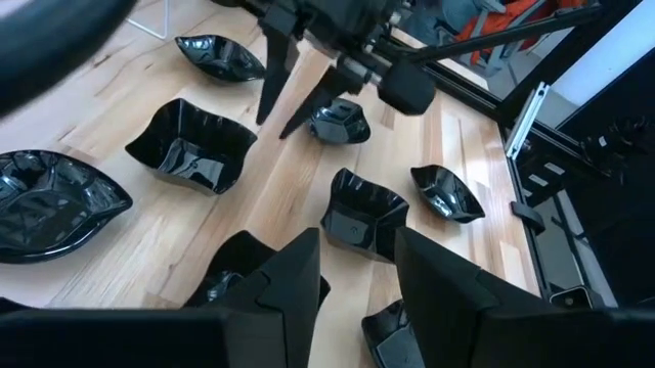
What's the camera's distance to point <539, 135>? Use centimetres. It's about 68.2 cm away.
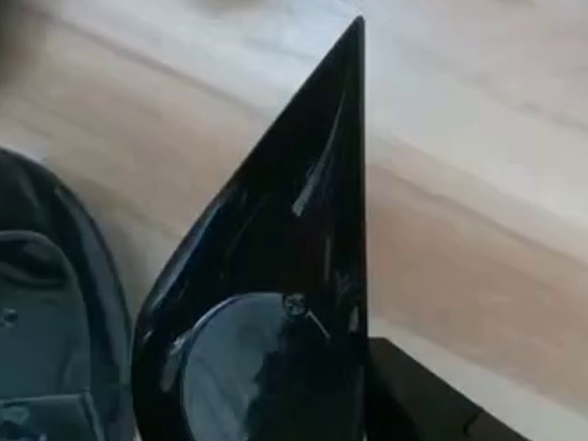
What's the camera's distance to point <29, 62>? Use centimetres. It's about 15.7 cm away.
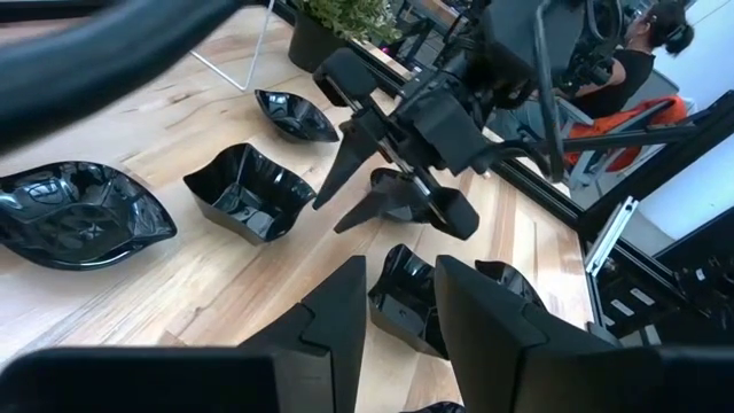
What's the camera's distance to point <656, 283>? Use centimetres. It's about 67.8 cm away.
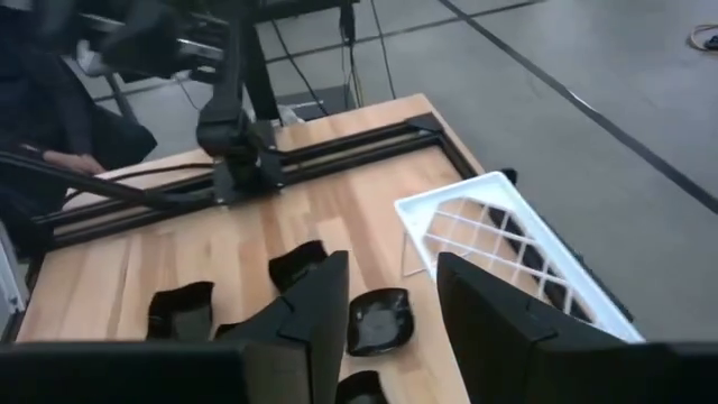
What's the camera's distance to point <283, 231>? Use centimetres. It's about 59.9 cm away.
